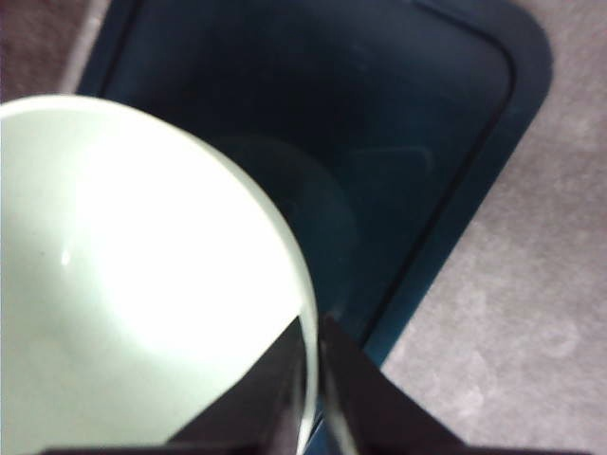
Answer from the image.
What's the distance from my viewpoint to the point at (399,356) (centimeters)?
Depth: 17.1 centimeters.
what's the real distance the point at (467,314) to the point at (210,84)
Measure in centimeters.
Around 13.2 centimeters, point to point.
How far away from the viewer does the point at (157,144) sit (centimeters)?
Estimated at 13.6 centimeters.
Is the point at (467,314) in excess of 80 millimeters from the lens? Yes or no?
Yes
